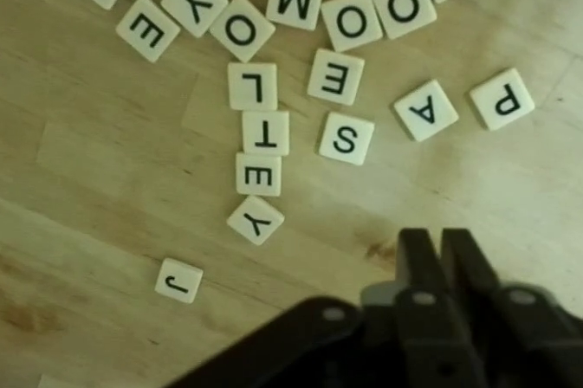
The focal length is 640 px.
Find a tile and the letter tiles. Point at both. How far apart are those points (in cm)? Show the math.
Tile: pixel (425, 109), depth ≈ 24.6 cm
Letter tiles: pixel (334, 76), depth ≈ 24.2 cm
Gap across the image ≈ 3.7 cm
Depth gap = 24.6 − 24.2 = 0.4 cm
Straight-line distance = √(gap across the image² + depth gap²) = √(3.7² + 0.4²) = 3.7 cm
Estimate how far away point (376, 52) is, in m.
0.241
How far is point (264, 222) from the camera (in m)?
0.275
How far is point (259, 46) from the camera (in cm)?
24.0
